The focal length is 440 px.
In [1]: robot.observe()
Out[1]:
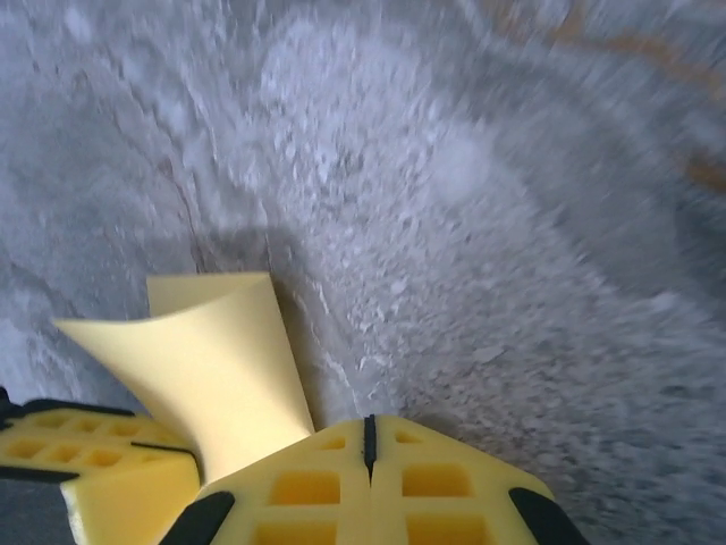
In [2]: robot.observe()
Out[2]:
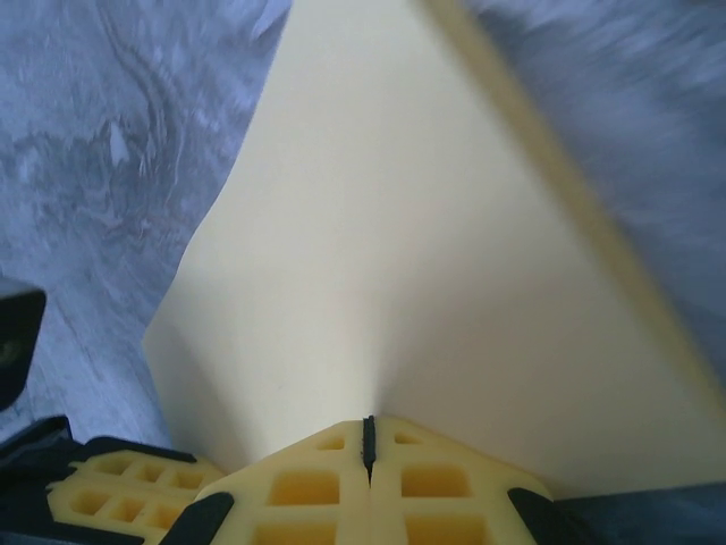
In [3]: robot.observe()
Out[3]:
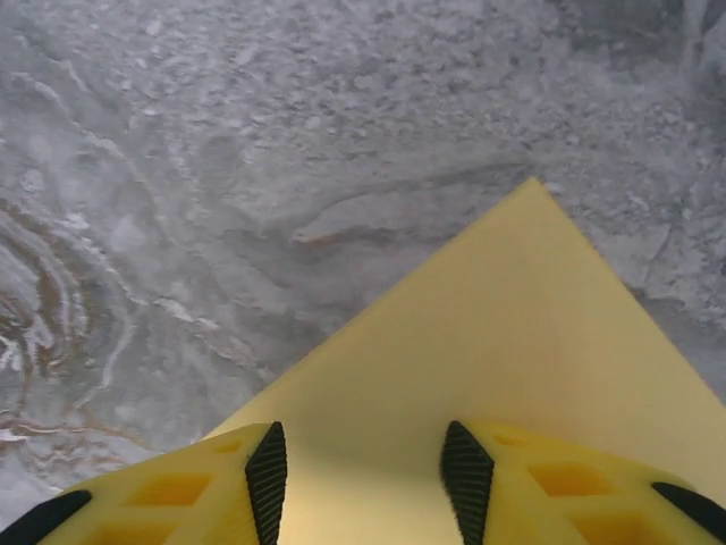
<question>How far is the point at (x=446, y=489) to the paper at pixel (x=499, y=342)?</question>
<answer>0.03 m</answer>
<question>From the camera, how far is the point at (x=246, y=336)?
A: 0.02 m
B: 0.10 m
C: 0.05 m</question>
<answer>B</answer>
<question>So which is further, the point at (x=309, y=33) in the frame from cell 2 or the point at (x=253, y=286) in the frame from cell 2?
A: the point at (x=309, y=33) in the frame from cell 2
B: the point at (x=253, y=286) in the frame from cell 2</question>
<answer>B</answer>
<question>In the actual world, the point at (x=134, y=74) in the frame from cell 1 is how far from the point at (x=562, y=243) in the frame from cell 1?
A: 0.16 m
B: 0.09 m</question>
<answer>A</answer>
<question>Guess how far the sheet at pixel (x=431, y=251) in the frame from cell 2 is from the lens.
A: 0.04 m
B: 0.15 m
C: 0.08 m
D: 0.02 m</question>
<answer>C</answer>
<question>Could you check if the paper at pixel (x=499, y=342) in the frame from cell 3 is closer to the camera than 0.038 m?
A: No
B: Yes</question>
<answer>A</answer>
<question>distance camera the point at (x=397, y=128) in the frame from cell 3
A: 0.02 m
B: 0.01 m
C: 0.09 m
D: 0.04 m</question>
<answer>C</answer>
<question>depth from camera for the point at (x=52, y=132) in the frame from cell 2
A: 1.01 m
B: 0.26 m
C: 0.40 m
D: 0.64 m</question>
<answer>B</answer>
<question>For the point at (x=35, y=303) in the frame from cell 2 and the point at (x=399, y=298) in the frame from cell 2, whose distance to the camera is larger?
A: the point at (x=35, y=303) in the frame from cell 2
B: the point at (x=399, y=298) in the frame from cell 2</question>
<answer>A</answer>
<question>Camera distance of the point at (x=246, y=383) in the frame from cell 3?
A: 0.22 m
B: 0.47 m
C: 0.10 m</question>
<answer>C</answer>
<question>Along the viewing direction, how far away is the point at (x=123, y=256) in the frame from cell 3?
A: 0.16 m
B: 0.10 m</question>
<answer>B</answer>
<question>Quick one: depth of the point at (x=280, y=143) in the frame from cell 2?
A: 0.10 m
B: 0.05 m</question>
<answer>A</answer>
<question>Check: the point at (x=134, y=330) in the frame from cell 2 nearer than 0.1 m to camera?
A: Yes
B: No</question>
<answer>B</answer>
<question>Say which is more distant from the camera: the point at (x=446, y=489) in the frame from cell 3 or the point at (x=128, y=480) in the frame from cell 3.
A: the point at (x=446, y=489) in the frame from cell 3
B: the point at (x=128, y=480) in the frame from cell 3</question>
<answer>A</answer>
